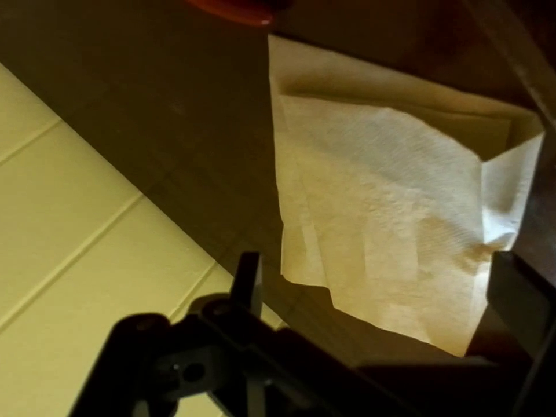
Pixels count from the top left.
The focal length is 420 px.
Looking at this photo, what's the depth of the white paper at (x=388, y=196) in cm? 18.2 centimeters
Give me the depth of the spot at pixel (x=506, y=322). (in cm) 14.3 centimeters
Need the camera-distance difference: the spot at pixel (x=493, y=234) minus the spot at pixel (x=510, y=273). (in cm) 2.2 centimeters
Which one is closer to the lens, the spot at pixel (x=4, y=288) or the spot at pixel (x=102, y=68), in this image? the spot at pixel (x=102, y=68)
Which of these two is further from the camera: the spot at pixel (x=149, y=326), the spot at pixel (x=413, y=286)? the spot at pixel (x=413, y=286)
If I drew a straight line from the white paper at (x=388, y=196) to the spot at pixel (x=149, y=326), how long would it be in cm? 11.4 centimeters
